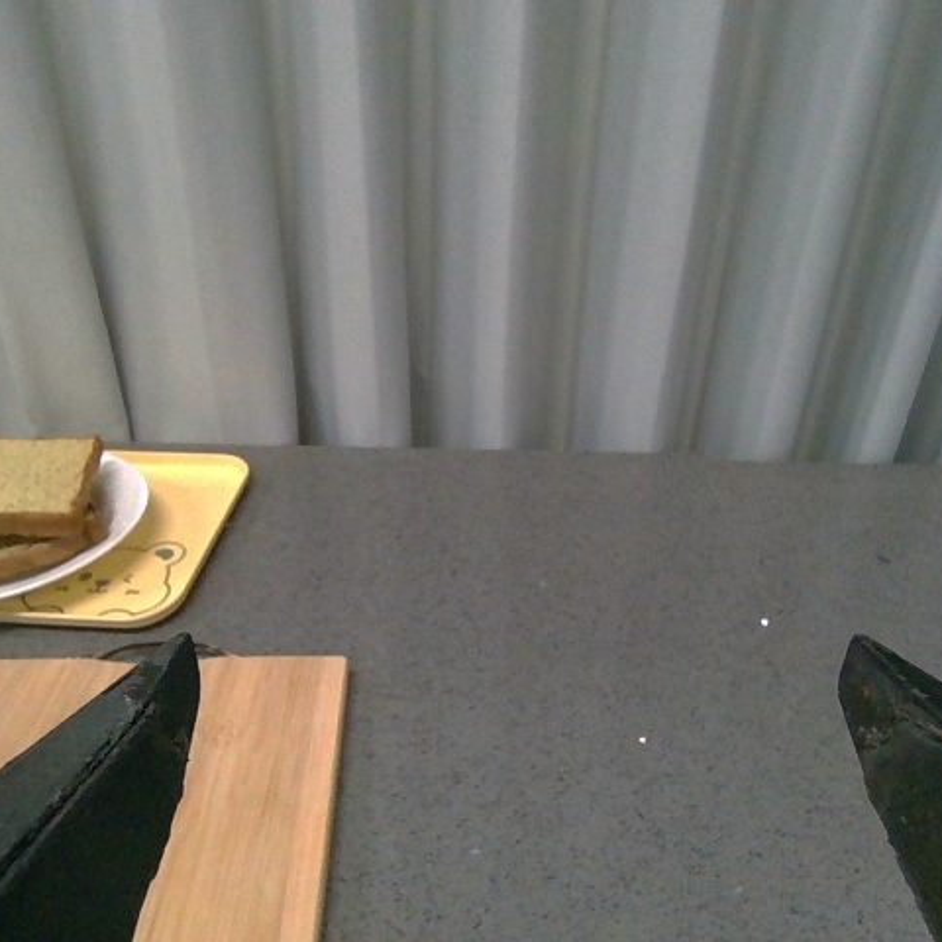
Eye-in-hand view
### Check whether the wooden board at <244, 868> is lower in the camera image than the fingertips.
Yes.

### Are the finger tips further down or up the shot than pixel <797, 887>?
In the shot, the finger tips appear further up.

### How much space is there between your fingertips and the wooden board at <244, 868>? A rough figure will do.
About 0.31 meters from the wooden board at <244, 868>.

